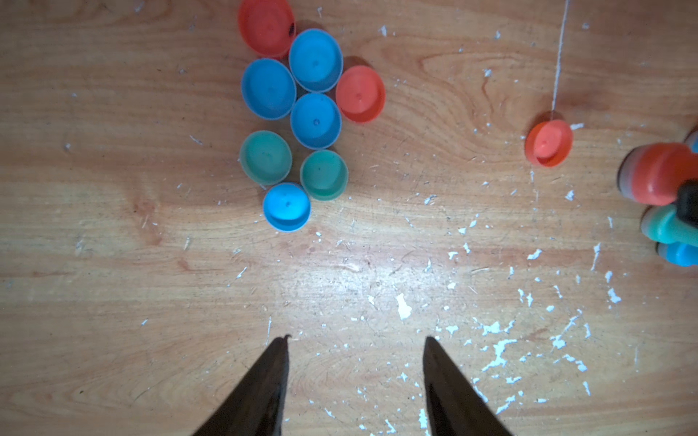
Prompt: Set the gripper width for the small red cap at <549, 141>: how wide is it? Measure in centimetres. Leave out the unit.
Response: 2.9

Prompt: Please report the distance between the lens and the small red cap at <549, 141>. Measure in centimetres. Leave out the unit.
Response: 15.4

